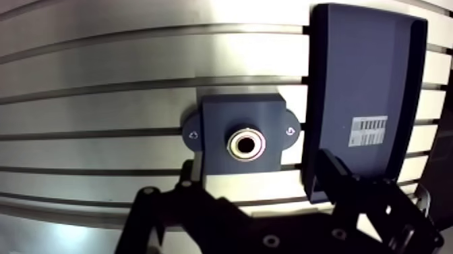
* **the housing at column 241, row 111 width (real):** 8 centimeters
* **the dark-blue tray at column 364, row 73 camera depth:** 23 centimeters
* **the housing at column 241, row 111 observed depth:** 23 centimeters
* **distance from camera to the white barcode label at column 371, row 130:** 26 centimeters
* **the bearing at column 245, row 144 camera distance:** 24 centimeters
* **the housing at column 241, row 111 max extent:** 12 centimeters
